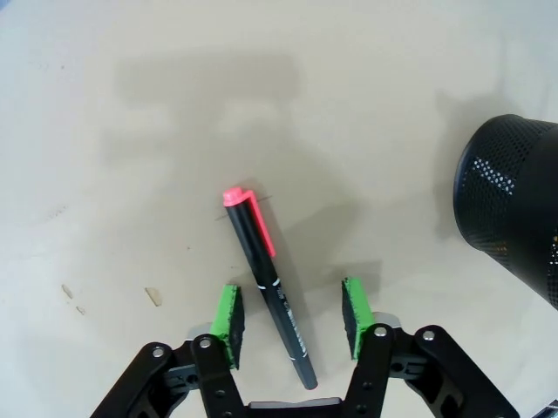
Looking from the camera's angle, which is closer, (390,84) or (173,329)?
(390,84)

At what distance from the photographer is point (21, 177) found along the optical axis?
5.12 inches

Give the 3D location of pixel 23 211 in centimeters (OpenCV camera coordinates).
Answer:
(-14.2, -0.1, 13.6)

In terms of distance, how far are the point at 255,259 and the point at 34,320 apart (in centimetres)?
16.5

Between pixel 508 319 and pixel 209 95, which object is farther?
pixel 508 319

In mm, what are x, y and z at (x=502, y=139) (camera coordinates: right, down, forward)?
(103, -34, 117)

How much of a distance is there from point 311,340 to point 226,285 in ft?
0.20

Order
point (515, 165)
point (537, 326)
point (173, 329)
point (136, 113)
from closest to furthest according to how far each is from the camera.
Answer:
1. point (515, 165)
2. point (136, 113)
3. point (173, 329)
4. point (537, 326)

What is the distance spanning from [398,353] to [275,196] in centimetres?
8.4

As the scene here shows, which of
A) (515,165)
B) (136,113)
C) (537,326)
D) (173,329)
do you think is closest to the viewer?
(515,165)

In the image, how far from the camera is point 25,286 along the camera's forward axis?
15.1 cm

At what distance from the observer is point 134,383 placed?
81mm

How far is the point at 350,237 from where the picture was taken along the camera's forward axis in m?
0.15

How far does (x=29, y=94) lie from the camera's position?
11.7 cm

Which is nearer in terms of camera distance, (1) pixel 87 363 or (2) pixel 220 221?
(2) pixel 220 221

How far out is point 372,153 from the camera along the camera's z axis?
0.14 meters

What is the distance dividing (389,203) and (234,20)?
10.9 centimetres

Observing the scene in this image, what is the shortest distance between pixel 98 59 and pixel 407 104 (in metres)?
0.14

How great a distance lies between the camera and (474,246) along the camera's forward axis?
0.489ft

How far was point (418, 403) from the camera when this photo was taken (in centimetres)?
20.0

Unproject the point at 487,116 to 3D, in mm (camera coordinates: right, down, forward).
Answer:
(109, -51, 134)

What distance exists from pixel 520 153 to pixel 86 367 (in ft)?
0.92

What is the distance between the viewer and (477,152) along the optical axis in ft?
0.43
